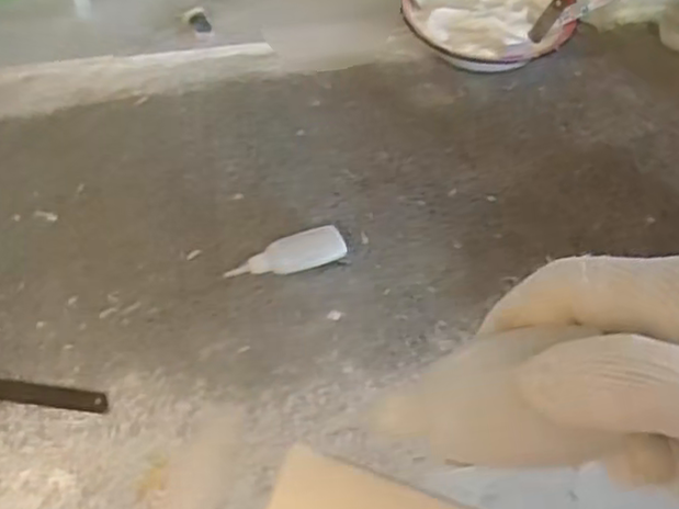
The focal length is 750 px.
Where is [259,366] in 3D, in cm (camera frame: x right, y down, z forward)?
(-6.1, 8.6, 57.4)

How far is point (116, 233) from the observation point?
2.243 ft

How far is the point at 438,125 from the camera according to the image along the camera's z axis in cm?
78.1

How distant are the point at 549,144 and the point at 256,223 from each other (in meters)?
0.31

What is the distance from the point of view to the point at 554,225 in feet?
2.21

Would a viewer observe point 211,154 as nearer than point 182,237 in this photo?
No

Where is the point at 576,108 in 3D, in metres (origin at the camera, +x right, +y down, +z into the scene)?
(0.252, -0.156, 0.804)

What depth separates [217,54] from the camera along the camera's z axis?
34.80 inches

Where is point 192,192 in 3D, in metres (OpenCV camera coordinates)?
(-0.140, -0.059, 0.715)

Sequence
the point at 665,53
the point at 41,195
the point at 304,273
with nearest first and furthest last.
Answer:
the point at 304,273
the point at 41,195
the point at 665,53

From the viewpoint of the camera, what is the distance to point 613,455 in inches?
9.76

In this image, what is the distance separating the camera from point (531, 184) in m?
0.71

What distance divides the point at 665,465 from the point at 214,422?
0.36 meters

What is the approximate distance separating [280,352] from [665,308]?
38.2 cm

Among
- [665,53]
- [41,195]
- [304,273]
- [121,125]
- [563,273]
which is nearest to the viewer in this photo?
[563,273]

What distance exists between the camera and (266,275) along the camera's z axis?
2.095 ft

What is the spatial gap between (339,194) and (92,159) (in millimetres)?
256

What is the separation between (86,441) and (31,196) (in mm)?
288

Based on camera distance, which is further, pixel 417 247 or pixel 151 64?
pixel 151 64

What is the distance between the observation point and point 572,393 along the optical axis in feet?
0.76

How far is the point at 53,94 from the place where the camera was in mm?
836

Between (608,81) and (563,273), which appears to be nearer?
(563,273)

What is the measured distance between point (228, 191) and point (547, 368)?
20.50 inches
